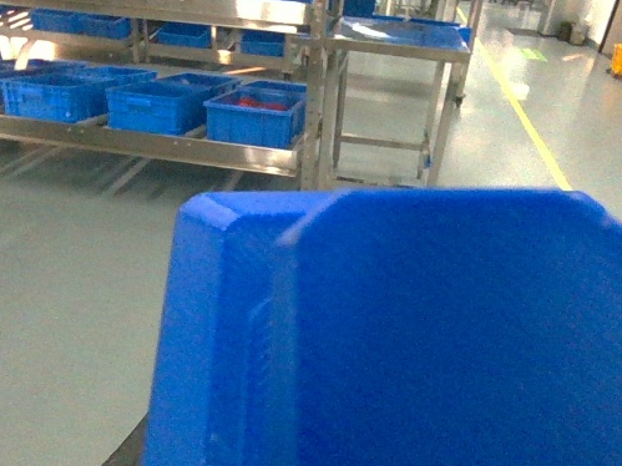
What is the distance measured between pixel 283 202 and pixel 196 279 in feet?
0.061

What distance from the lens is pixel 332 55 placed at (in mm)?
1982

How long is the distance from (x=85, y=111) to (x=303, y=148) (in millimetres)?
966

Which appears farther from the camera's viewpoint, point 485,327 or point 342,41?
point 342,41

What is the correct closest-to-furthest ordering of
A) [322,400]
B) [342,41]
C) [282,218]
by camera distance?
[322,400], [282,218], [342,41]

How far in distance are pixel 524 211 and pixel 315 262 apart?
0.091ft

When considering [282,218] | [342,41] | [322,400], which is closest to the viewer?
[322,400]

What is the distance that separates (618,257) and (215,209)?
0.190 ft

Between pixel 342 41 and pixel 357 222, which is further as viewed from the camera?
pixel 342 41

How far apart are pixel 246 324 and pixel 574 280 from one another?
0.045 meters

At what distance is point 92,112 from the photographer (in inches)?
88.18

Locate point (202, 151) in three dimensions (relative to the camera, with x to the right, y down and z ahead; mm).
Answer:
(-445, -337, 2076)

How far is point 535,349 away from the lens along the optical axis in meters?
0.063

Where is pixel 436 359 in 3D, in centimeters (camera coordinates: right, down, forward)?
(1.5, 1.5, 6.1)

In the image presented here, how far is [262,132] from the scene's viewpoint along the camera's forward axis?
2037 mm

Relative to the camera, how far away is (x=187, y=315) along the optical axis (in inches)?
3.14

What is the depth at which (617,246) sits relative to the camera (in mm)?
66

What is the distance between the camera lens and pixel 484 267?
0.063 metres

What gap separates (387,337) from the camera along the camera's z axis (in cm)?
6.1

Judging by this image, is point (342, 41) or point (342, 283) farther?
point (342, 41)

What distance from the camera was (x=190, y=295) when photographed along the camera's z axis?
0.081 m

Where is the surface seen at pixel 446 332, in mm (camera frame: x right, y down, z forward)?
(17, 12, 62)
